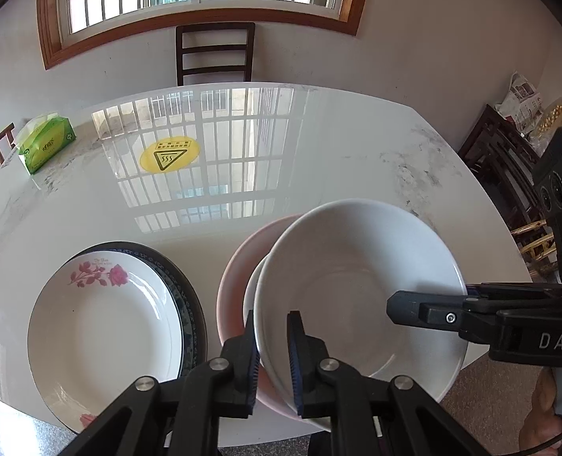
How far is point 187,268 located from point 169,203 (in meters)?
0.10

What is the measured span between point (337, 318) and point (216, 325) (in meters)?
0.12

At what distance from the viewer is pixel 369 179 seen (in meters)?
0.37

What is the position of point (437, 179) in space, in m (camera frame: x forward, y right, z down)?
(0.416, 0.318, -0.106)

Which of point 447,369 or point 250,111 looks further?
point 250,111

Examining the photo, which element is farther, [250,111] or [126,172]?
[250,111]

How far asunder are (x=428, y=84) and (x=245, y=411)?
5.976 feet

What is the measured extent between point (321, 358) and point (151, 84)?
1267mm

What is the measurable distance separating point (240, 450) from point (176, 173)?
891 millimetres

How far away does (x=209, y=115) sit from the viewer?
0.43 m

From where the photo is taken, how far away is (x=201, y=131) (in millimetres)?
388

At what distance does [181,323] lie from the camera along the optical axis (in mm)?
162

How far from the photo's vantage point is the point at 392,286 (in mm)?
146

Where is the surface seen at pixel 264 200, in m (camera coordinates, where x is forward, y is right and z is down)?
(0.304, -0.020, -0.035)

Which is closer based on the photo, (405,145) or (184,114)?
(184,114)

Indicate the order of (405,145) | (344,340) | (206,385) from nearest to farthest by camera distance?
(206,385) < (344,340) < (405,145)

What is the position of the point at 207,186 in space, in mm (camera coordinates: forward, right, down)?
(306, -96, -55)

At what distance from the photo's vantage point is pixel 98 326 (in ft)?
0.55

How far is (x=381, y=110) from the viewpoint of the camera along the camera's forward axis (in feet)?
1.91

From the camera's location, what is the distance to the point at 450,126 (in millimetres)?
1508

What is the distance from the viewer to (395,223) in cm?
13.5

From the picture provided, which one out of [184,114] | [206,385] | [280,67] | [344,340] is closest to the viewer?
[206,385]

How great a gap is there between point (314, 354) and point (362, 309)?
0.08 metres
